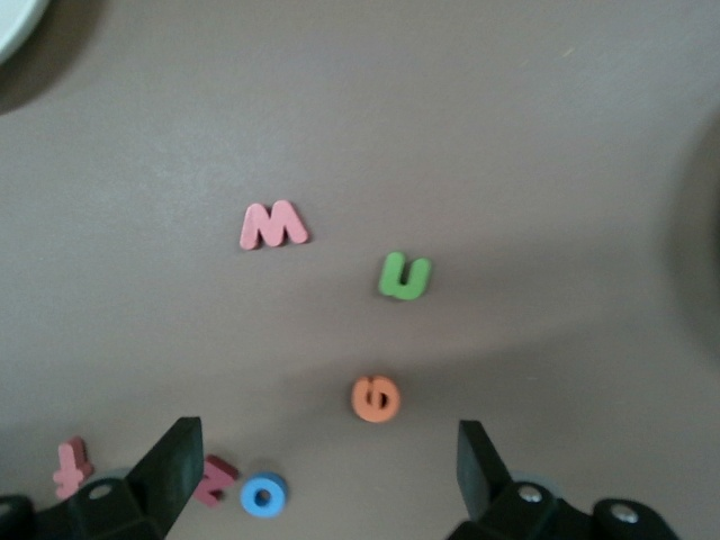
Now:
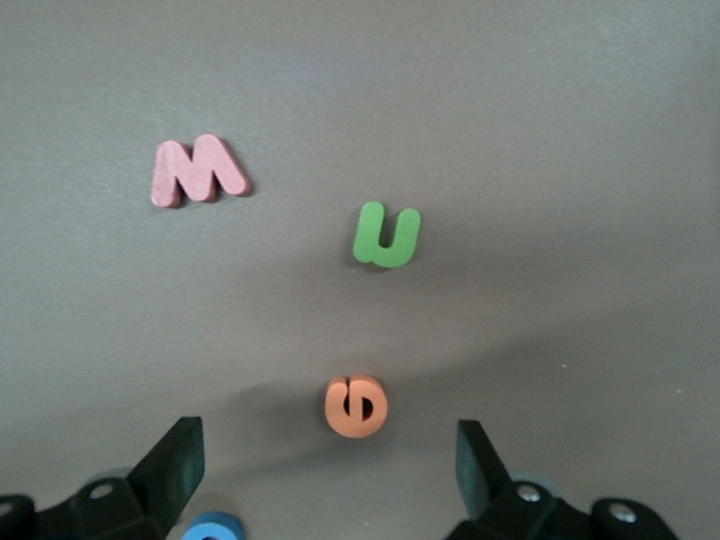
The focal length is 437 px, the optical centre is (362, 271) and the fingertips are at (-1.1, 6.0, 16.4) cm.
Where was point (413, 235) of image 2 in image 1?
[424, 278]
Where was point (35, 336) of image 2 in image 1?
[146, 335]
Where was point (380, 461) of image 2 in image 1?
[393, 440]
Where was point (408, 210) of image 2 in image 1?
[421, 260]
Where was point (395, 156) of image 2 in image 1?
[414, 219]
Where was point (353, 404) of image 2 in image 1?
[374, 397]
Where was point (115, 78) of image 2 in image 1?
[219, 157]
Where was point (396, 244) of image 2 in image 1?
[411, 283]
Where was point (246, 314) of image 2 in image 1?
[299, 327]
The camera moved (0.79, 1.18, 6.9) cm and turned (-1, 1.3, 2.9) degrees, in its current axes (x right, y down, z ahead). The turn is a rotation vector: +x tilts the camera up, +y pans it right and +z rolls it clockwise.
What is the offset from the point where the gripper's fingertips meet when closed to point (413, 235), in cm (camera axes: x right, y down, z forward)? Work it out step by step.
Match in image 1: (424, 278)
Lens distortion: small
Without the rotation = (424, 278) rotated by (1, -1.3, -2.9) degrees = (414, 267)
Disparity in y = 267 - 235 = 32 px
Pixels from centre = 267 - 271 = -4 px
Depth = (focal length * move down - pixels from centre * move ahead) / disparity = (437 * 1.18 - (-4) * 6.9) / 32 = (515.66 - (-27.6)) / 32 = 543.26 / 32 = 17.0 cm
Right of the camera = (x - centre x) * depth / focal length = (413 - 362) * 17.0 / 437 = 2.0 cm
Down from the camera = (y - centre y) * depth / focal length = (235 - 271) * 17.0 / 437 = -1.4 cm
From the fingertips = (right, down, depth) - fingertips = (2.0, -1.4, 17.0) - (-1.1, 6.0, 16.4) = (3.1, -7.4, 0.6) cm
Between the fingers? no
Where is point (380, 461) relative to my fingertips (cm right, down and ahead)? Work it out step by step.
Match in image 1: (393, 440)
Lens distortion: small
Without the rotation = (393, 440) rotated by (1, -1.3, -2.9) degrees = (391, 430)
Disparity in y = 430 - 461 = -31 px
Pixels from centre = 430 - 271 = 159 px
Depth = (focal length * move down - pixels from centre * move ahead) / disparity = (437 * 1.18 - 159 * 6.9) / (-31) = (515.66 - 1097.1) / (-31) = -581.44 / (-31) = 18.8 cm
Right of the camera = (x - centre x) * depth / focal length = (380 - 362) * 18.8 / 437 = 0.8 cm
Down from the camera = (y - centre y) * depth / focal length = (461 - 271) * 18.8 / 437 = 8.2 cm
From the fingertips = (right, down, depth) - fingertips = (0.8, 8.2, 18.8) - (-1.1, 6.0, 16.4) = (1.9, 2.2, 2.4) cm
Between the fingers? no
